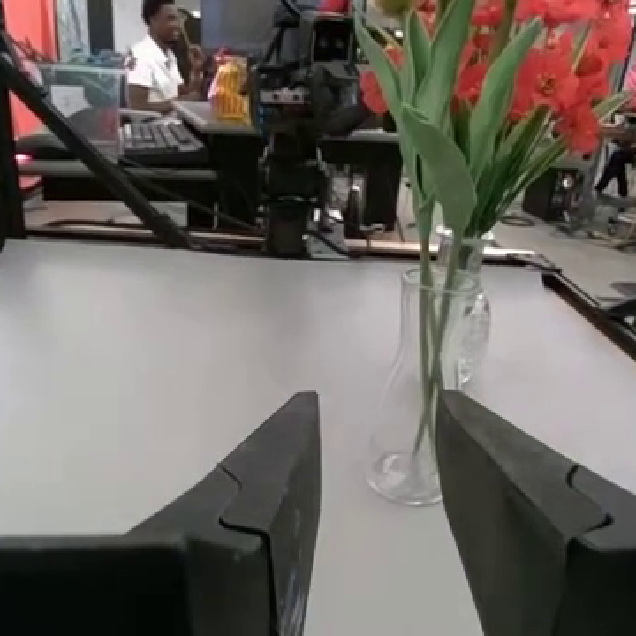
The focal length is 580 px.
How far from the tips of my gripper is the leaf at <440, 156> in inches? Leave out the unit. 7.1
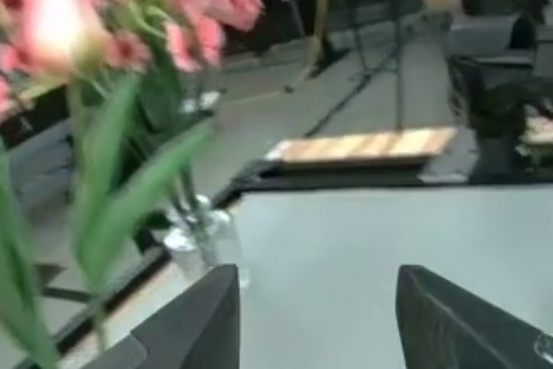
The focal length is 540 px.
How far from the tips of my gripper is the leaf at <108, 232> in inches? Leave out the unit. 6.7
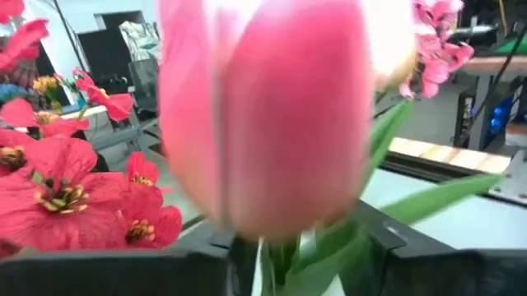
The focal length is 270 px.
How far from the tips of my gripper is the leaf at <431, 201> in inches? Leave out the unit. 2.7
